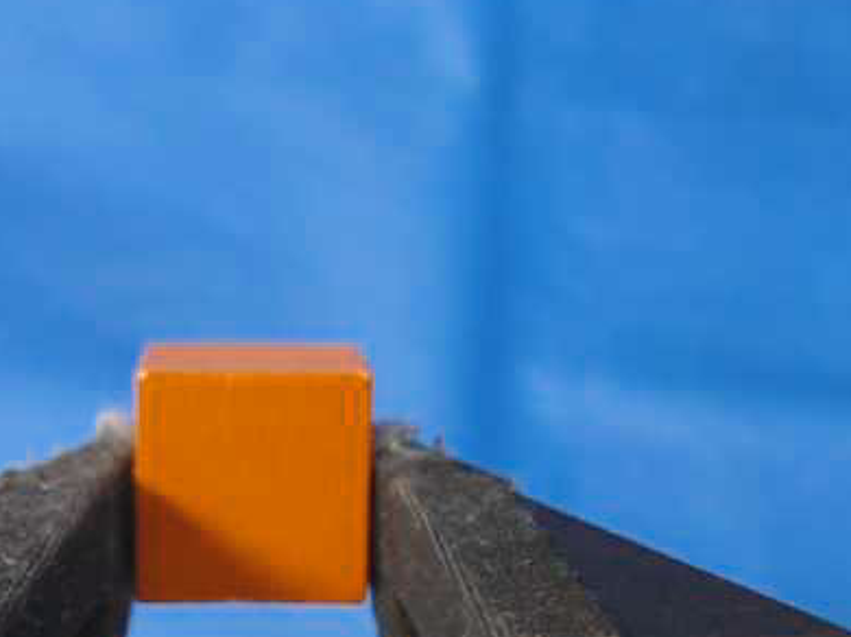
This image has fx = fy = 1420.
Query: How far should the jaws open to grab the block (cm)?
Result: 2.5 cm.
